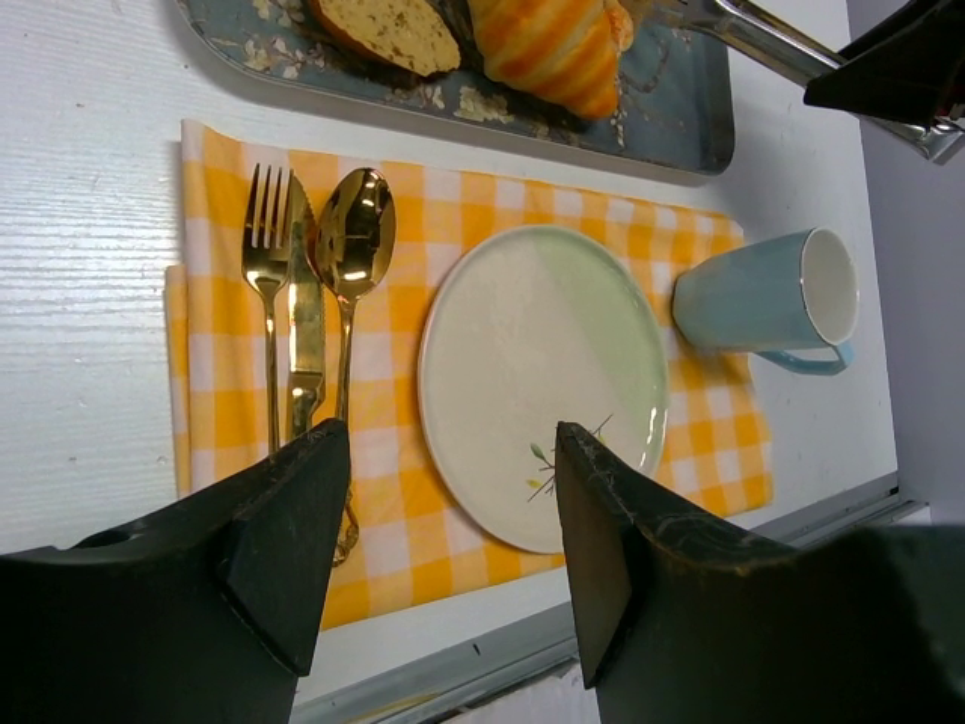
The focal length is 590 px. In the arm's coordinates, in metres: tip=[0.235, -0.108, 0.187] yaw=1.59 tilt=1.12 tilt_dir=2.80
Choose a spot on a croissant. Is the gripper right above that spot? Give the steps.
Croissant: at (551, 49)
Going straight down, the gripper lands at: (260, 437)
Offset right in the image ≈ 0.138 m
Offset up in the image ≈ 0.223 m
Image right, in the arm's axes = (cos(yaw), sin(yaw)) = (cos(1.59), sin(1.59)) = (-0.019, 1.000)
Image up, in the arm's axes = (-sin(yaw), cos(yaw)) = (-1.000, -0.019)
Move = offset right × image right + offset up × image up = 0.138 × (-0.019, 1.000) + 0.223 × (-1.000, -0.019) = (-0.226, 0.134) m
Target = tip + move = (0.235, -0.108) + (-0.226, 0.134) = (0.009, 0.026) m
Length of the move = √((-0.226)² + 0.134²) = 0.263 m
Lined up (within 0.02 m)? 0.263 ≥ 0.02, so no
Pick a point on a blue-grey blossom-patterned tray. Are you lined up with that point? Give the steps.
Blue-grey blossom-patterned tray: at (671, 121)
Going straight down, the gripper lands at: (260, 437)
Offset right in the image ≈ 0.319 m
Offset up in the image ≈ 0.261 m
Image right, in the arm's axes = (cos(yaw), sin(yaw)) = (cos(1.59), sin(1.59)) = (-0.019, 1.000)
Image up, in the arm's axes = (-sin(yaw), cos(yaw)) = (-1.000, -0.019)
Move = offset right × image right + offset up × image up = 0.319 × (-0.019, 1.000) + 0.261 × (-1.000, -0.019) = (-0.267, 0.314) m
Target = tip + move = (0.235, -0.108) + (-0.267, 0.314) = (-0.032, 0.206) m
Length of the move = √((-0.267)² + 0.314²) = 0.412 m
Lined up (within 0.02 m)? 0.412 ≥ 0.02, so no
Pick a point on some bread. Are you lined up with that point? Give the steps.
Bread: at (403, 33)
Going straight down, the gripper lands at: (260, 437)
Offset right in the image ≈ 0.060 m
Offset up in the image ≈ 0.222 m
Image right, in the arm's axes = (cos(yaw), sin(yaw)) = (cos(1.59), sin(1.59)) = (-0.019, 1.000)
Image up, in the arm's axes = (-sin(yaw), cos(yaw)) = (-1.000, -0.019)
Move = offset right × image right + offset up × image up = 0.060 × (-0.019, 1.000) + 0.222 × (-1.000, -0.019) = (-0.223, 0.056) m
Target = tip + move = (0.235, -0.108) + (-0.223, 0.056) = (0.012, -0.052) m
Length of the move = √((-0.223)² + 0.056²) = 0.230 m
Lined up (within 0.02 m)? 0.230 ≥ 0.02, so no
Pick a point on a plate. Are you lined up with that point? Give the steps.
Plate: at (540, 335)
Going straight down, the gripper lands at: (260, 437)
Offset right in the image ≈ 0.175 m
Offset up in the image ≈ 0.067 m
Image right, in the arm's axes = (cos(yaw), sin(yaw)) = (cos(1.59), sin(1.59)) = (-0.019, 1.000)
Image up, in the arm's axes = (-sin(yaw), cos(yaw)) = (-1.000, -0.019)
Move = offset right × image right + offset up × image up = 0.175 × (-0.019, 1.000) + 0.067 × (-1.000, -0.019) = (-0.070, 0.174) m
Target = tip + move = (0.235, -0.108) + (-0.070, 0.174) = (0.165, 0.066) m
Length of the move = √((-0.070)² + 0.174²) = 0.188 m
Lined up (within 0.02 m)? 0.188 ≥ 0.02, so no
